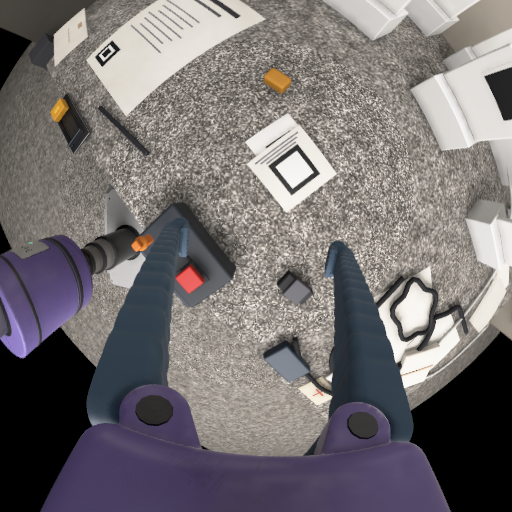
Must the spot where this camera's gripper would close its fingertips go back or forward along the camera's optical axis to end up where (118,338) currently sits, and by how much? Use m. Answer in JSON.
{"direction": "back", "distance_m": 0.237}

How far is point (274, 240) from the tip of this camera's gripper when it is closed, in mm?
252

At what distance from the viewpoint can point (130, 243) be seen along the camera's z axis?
3.191ft

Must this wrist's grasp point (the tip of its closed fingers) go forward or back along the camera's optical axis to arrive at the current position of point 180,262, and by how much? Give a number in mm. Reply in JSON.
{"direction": "forward", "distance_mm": 185}

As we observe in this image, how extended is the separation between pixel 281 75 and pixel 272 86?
3.7cm

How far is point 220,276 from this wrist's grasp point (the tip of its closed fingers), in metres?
0.218

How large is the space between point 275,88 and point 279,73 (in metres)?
0.041

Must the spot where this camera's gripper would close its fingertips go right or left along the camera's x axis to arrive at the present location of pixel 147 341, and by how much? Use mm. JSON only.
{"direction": "left", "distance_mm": 42}

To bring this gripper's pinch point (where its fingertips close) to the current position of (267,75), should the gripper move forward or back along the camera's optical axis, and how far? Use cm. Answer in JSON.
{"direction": "forward", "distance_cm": 9.3}

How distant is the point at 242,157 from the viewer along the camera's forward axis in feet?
1.619

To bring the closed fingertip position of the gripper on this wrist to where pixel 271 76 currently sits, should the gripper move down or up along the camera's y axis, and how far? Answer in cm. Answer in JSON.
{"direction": "up", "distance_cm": 40.0}

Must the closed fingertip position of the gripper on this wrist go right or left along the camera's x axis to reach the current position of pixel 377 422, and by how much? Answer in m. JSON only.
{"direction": "right", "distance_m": 0.029}

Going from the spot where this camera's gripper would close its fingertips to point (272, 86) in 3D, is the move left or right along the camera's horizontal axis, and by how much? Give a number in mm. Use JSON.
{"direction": "right", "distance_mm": 36}

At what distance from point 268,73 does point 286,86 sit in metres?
0.053

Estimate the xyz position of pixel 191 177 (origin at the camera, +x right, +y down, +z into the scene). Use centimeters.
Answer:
(-15.9, -19.3, 50.8)

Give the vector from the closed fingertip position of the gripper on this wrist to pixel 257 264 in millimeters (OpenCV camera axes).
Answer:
(0, 37, 267)

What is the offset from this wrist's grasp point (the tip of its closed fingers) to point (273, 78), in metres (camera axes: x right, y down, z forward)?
(0.037, -0.394, 0.095)

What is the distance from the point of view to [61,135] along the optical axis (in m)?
1.067

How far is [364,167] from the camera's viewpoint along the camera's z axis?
0.490m

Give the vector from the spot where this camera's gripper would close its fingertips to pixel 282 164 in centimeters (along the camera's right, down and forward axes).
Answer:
(5.8, -19.7, 18.1)
